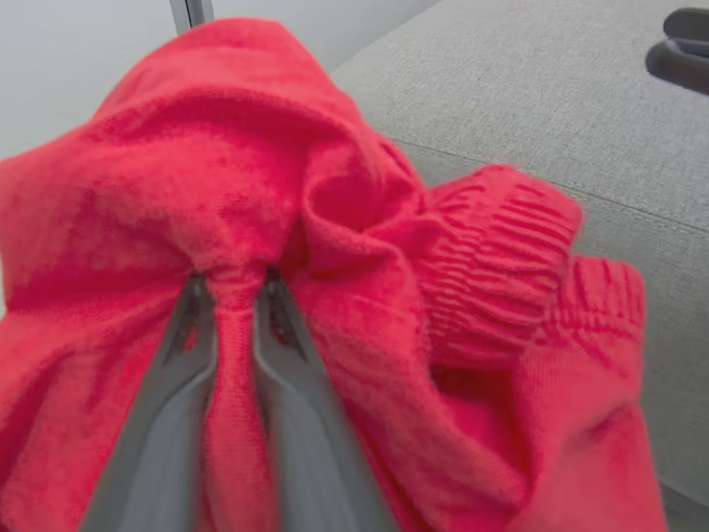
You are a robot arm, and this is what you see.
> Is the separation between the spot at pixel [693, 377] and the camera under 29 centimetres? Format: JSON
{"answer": false}
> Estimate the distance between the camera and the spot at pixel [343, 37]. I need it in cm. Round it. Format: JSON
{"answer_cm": 94}
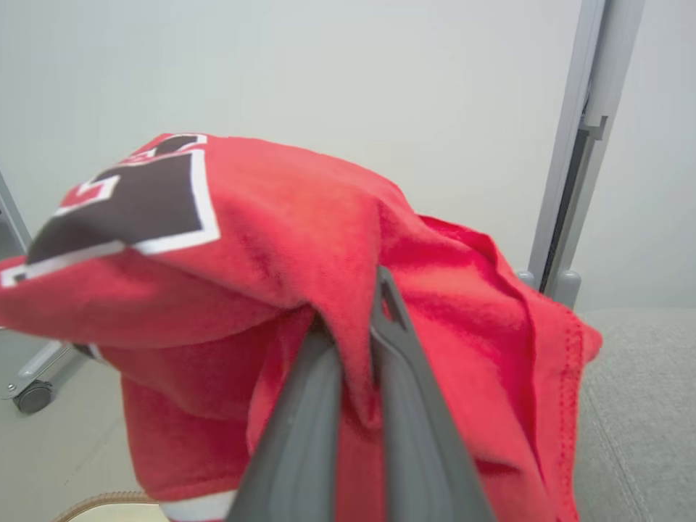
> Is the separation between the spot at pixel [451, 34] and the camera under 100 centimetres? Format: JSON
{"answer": true}
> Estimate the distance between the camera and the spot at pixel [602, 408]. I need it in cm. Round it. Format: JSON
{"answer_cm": 26}
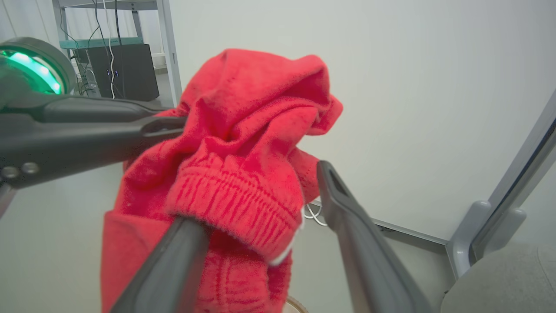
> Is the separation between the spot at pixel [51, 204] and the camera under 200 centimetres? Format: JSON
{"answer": true}
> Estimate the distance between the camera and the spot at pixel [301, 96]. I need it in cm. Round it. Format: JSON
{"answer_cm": 9}
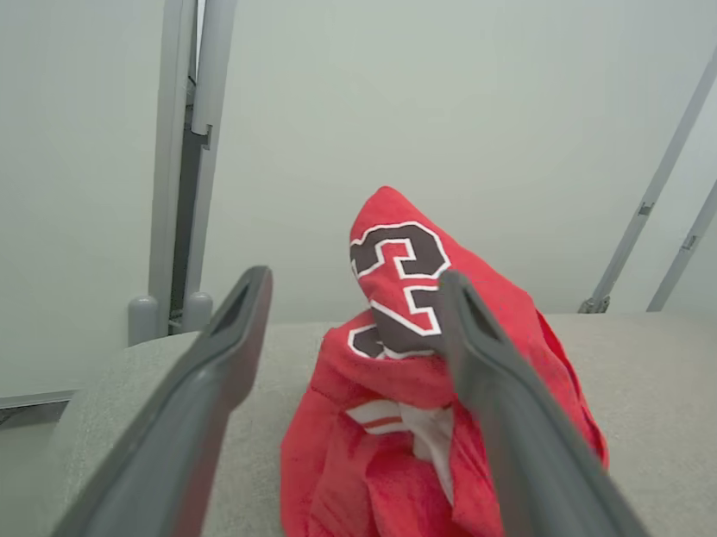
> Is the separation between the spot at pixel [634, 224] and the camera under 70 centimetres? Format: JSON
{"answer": false}
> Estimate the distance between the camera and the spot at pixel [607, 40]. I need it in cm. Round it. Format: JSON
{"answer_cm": 77}
